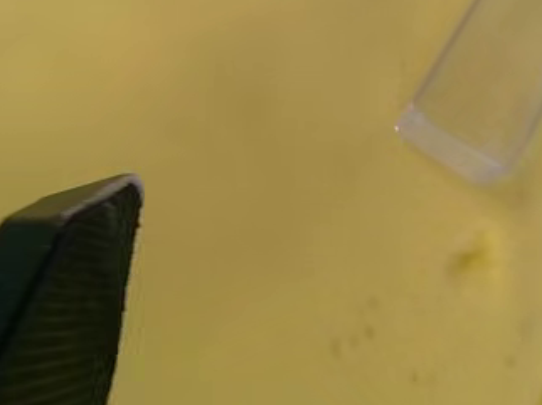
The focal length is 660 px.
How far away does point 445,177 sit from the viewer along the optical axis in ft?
0.681

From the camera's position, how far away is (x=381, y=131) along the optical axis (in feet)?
0.690

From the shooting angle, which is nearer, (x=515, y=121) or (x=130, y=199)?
(x=130, y=199)

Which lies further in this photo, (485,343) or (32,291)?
(485,343)

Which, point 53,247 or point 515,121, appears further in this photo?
point 515,121

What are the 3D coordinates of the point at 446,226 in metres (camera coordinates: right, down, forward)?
(0.055, 0.007, 0.204)

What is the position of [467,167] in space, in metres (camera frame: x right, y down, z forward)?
(0.063, -0.011, 0.208)

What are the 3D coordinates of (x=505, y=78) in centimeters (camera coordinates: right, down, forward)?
(7.9, -4.2, 21.4)

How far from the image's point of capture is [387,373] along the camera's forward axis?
19.2 cm

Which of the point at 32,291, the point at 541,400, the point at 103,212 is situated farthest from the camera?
the point at 541,400

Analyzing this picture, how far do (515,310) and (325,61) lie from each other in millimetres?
98

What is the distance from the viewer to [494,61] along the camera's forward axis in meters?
0.216

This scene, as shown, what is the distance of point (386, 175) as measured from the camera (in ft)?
0.680

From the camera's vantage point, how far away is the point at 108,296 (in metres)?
0.090

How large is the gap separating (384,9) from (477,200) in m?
0.072

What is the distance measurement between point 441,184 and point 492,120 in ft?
0.093

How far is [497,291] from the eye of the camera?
20.0 cm

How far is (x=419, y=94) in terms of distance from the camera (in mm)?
213

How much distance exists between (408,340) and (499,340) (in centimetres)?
2.7

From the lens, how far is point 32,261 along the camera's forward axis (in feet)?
0.229

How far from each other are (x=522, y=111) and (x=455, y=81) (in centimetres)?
2.4

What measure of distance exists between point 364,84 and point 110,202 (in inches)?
5.46

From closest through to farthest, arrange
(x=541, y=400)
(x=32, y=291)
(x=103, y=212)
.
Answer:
(x=32, y=291) < (x=103, y=212) < (x=541, y=400)
